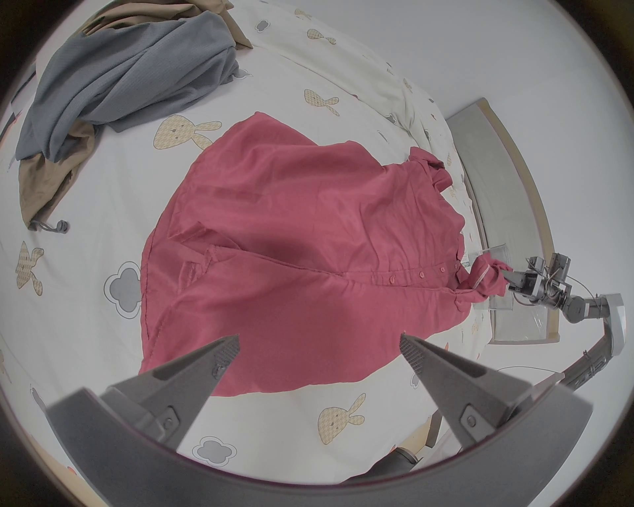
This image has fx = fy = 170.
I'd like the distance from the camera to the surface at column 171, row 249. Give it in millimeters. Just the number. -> 120
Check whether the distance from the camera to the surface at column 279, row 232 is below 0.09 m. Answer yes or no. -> No
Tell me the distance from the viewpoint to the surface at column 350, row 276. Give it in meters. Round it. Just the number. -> 0.21
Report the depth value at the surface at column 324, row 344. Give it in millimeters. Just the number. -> 152
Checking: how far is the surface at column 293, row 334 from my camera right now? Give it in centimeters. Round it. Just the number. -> 14
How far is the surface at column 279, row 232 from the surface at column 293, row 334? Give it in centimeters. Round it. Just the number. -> 10
